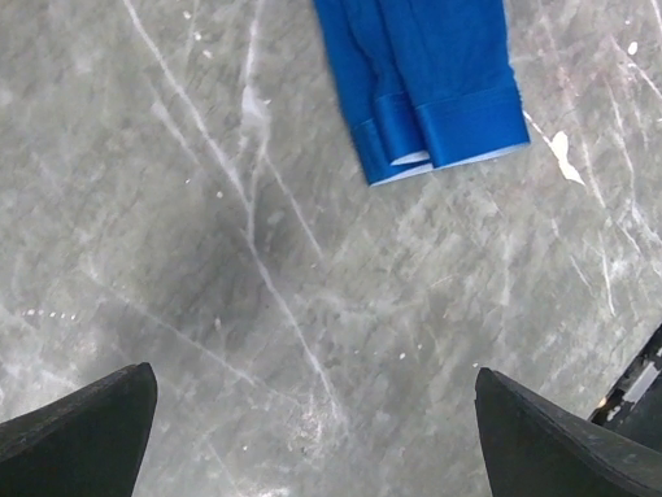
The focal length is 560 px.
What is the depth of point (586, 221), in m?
0.331
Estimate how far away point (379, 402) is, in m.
0.300
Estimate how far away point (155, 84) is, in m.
0.263
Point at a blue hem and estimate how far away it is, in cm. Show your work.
Location: (473, 123)
Edges: (465, 95), (480, 154)
Span in pixels = sqrt((480 - 465)^2 + (154 - 95)^2) = 61 px
Physical span ≈ 3.0 cm
Depth = focal length * physical span / span in pixels = 560 * 3.0 / 61 = 27.5 cm
